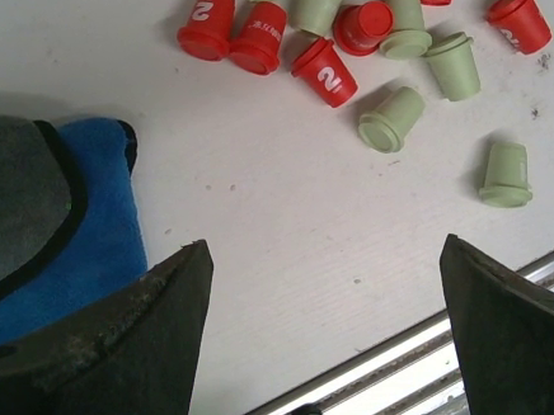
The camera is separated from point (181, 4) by 34.5 cm.
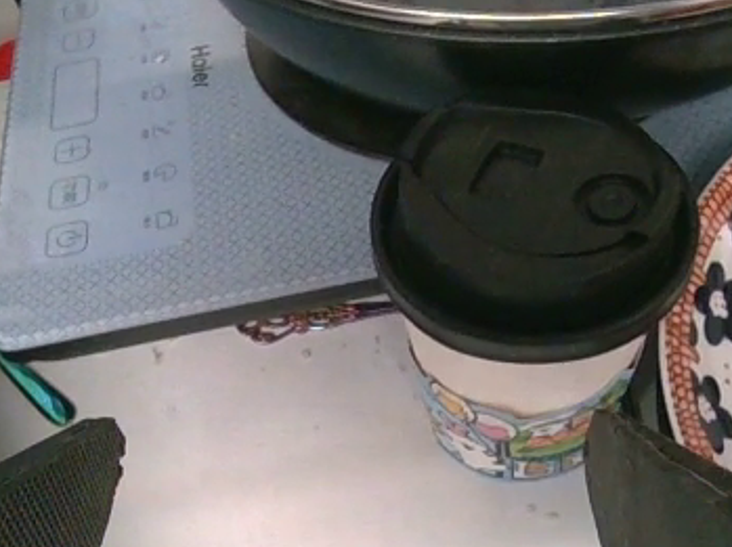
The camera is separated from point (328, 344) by 34.2 cm.
